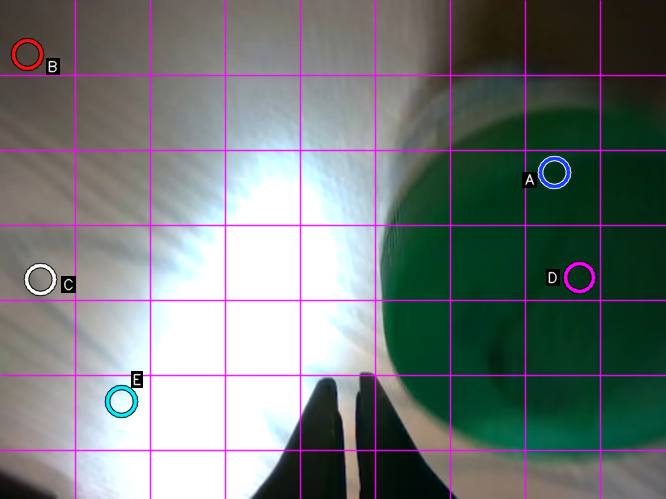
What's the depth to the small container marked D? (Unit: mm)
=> ~72 millimeters
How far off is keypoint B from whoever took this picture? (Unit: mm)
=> ~149 millimeters
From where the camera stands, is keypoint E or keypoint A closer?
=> keypoint A
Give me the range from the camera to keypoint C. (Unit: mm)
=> ~192 millimeters
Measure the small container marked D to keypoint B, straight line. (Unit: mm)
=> ~175 millimeters
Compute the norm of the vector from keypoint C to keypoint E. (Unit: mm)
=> ~71 millimeters
